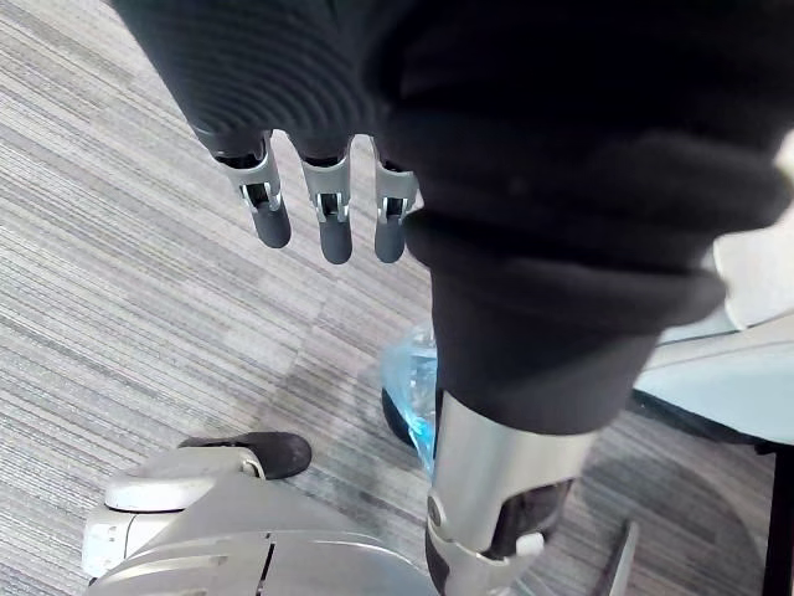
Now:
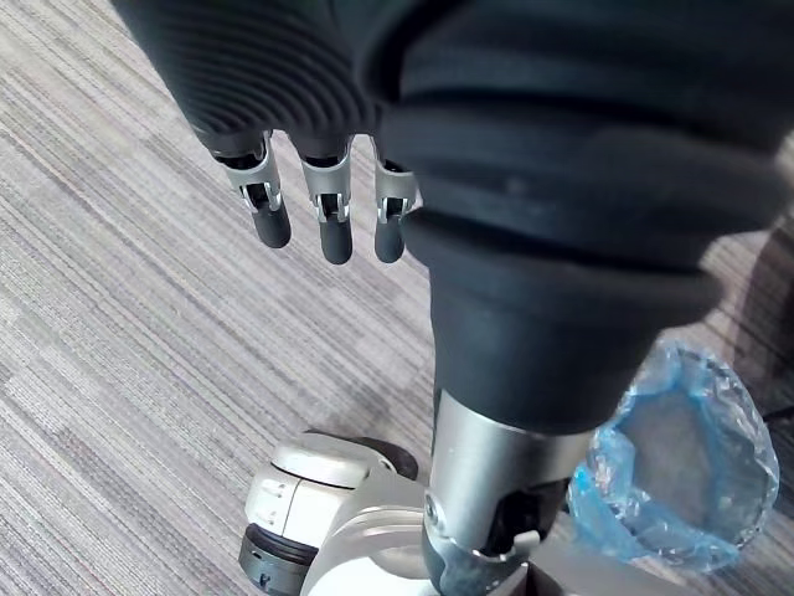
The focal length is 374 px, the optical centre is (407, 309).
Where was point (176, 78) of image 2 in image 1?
on the gripper
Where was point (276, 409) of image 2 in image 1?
[141, 427]
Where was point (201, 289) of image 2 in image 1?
[15, 311]
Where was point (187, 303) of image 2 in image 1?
[1, 330]
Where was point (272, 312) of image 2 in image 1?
[113, 321]
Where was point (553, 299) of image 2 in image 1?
on the gripper
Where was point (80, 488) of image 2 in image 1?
out of view
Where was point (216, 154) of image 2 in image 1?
on the gripper
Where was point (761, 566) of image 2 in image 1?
[632, 456]
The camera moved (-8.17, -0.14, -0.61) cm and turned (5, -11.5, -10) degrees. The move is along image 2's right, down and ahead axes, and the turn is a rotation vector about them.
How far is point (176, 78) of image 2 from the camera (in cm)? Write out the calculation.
Match in image 1: it moves with the camera, so can't triangulate
Depth ≈ 7.5 cm
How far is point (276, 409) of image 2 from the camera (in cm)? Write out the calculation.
Match in image 1: (141, 427)
Lens distortion: small
With the camera's turn undone = (141, 427) rotated by (-5, 11.5, 10) degrees = (219, 410)
Disparity in x = 219 - 276 = -57 px
Pixels from centre = 219 - 407 = -188 px
Depth = (focal length × move right - pixels from centre × move ahead) / disparity = (374 × (-8.17) - (-188) × (-0.61)) / (-57) = (-3055.58 - 114.68) / (-57) = -3170.26 / (-57) = 55.6 cm
